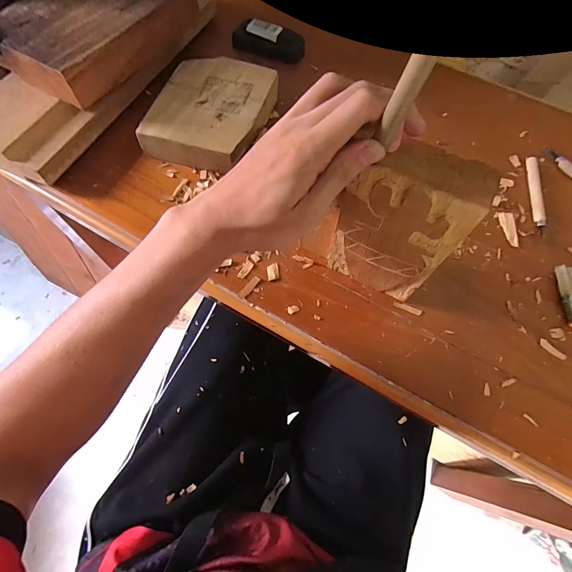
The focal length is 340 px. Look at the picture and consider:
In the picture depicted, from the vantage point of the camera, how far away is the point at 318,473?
0.427m

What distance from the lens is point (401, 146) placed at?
0.745ft

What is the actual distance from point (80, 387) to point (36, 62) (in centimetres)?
35.5

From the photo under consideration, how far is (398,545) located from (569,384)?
0.249 meters

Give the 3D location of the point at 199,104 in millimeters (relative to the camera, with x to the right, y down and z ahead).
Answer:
(-105, -222, 418)

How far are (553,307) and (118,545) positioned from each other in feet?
1.714

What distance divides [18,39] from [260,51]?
0.982 ft

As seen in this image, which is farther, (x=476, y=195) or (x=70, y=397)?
(x=70, y=397)

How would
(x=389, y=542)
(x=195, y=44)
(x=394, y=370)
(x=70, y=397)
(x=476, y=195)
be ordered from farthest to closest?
(x=195, y=44) > (x=389, y=542) > (x=394, y=370) > (x=70, y=397) > (x=476, y=195)

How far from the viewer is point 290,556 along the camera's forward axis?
0.367m

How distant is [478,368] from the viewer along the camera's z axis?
34.5 cm

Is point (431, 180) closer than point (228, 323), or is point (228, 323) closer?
point (431, 180)

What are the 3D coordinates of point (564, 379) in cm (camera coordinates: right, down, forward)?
(27.5, 9.2, 33.9)

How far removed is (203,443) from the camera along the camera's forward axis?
1.361 feet

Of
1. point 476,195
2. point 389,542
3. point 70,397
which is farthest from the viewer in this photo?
point 389,542

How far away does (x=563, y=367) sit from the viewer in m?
0.344

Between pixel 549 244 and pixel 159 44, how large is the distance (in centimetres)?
53.7

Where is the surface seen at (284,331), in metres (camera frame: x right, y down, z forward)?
(-0.001, 0.048, 0.360)

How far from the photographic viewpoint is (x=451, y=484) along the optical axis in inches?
35.57

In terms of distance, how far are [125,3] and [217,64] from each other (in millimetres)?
117

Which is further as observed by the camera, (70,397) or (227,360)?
(227,360)

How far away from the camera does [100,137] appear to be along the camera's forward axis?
431 mm

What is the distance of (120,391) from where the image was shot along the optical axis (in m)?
0.280
